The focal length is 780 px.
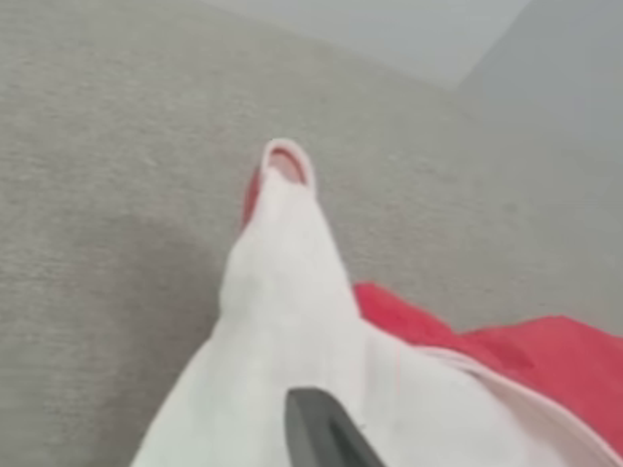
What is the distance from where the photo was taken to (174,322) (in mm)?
222

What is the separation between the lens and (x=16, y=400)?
0.174 meters

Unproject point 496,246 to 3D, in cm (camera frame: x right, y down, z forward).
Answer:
(8.2, 0.6, 38.4)

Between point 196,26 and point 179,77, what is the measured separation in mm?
66

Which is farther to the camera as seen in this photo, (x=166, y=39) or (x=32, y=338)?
(x=166, y=39)

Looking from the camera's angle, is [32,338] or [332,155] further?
[332,155]

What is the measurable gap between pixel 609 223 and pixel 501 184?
0.336ft

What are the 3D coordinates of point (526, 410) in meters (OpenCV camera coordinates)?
(0.050, 0.043, 0.200)

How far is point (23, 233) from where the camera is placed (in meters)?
0.209

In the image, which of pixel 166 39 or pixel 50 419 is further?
pixel 166 39

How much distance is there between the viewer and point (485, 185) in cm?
43.1

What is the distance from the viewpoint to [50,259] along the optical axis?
20.9 cm

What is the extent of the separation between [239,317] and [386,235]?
165mm

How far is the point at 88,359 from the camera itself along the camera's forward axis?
0.638ft

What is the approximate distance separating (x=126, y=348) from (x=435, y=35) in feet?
2.165

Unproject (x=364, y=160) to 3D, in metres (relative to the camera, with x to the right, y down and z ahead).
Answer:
(0.022, -0.033, 0.368)

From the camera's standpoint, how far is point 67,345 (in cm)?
19.3

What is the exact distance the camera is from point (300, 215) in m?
0.182

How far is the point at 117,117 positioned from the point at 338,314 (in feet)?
0.458

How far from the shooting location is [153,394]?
0.200 meters

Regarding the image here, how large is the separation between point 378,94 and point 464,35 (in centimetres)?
40.8
